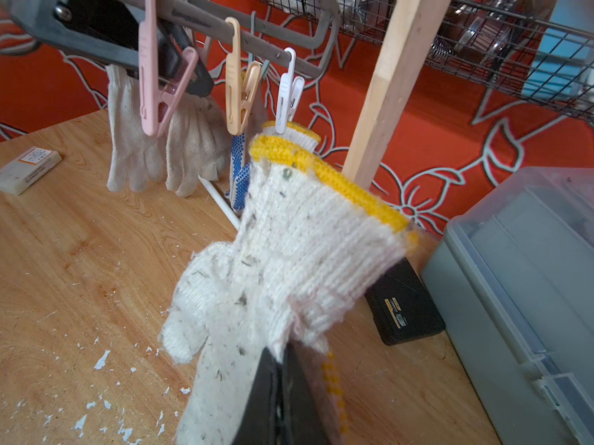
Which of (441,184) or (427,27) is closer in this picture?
(427,27)

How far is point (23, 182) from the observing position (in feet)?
1.25

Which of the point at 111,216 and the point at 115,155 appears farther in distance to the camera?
the point at 111,216

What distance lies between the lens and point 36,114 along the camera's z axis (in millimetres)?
515

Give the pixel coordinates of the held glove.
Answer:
(277,261)

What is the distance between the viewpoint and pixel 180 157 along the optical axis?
0.35m

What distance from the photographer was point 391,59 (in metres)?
0.13

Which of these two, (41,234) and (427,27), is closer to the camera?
(427,27)

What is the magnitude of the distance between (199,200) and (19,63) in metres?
0.47

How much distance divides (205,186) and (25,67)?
46.0 cm

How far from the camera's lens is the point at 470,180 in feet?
1.46

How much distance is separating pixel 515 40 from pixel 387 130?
0.20 meters

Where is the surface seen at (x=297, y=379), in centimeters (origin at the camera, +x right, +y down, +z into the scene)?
(0.0, 4.3, 7.4)

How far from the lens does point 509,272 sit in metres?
0.29

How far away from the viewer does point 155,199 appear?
42.8 cm

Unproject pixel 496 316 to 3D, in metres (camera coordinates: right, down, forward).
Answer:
(0.212, 0.093, 0.286)

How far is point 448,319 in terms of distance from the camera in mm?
367

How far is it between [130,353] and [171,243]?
0.15 metres
